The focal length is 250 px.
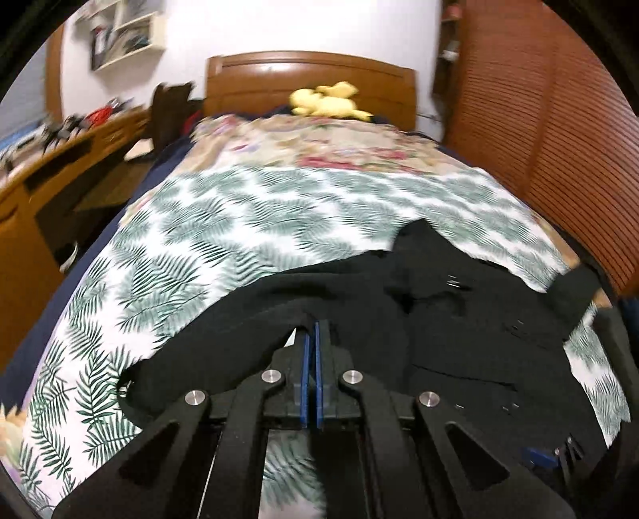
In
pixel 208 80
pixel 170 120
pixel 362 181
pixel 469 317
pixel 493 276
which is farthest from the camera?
pixel 208 80

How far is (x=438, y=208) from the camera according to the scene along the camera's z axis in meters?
0.591

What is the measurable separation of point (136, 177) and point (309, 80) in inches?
45.47

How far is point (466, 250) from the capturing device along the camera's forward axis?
1.519 ft

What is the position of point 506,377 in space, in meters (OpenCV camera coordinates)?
(0.264, 0.149, 0.235)

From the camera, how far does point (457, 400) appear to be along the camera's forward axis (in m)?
0.224

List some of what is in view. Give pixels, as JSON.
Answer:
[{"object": "slatted wooden wardrobe", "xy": [538, 119]}, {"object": "wooden desk", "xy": [52, 159]}]

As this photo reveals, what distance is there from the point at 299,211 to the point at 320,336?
0.438 meters

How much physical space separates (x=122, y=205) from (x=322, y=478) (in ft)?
3.246

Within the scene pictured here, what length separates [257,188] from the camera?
59.2cm

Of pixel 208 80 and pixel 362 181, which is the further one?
pixel 208 80

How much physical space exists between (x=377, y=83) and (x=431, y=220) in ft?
4.438

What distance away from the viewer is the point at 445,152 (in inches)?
41.93

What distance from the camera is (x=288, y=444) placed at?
196 millimetres

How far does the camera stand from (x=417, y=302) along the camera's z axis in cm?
33.2

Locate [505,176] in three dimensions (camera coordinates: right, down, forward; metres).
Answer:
(0.924, -0.444, 0.863)

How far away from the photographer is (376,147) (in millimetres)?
1042
